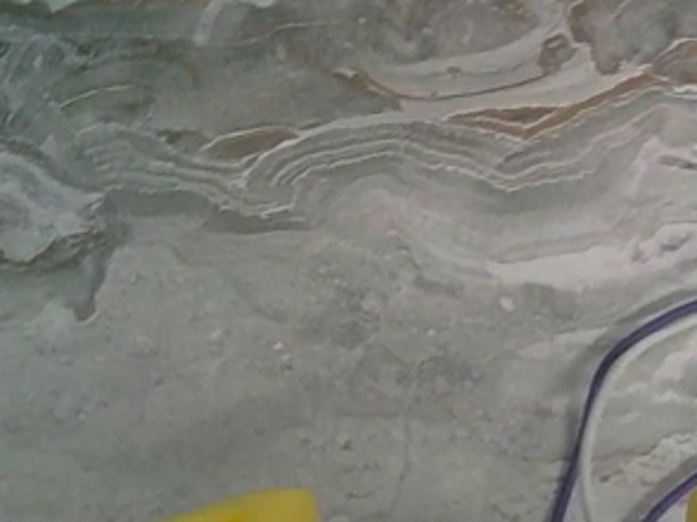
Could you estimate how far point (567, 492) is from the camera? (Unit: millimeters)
155 millimeters

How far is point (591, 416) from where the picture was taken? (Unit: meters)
0.160 meters

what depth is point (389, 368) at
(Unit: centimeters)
16.3 centimeters

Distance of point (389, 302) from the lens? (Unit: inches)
6.6 inches

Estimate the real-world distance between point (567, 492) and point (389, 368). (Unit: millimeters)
37 millimeters

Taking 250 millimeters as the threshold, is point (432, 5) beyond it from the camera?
No

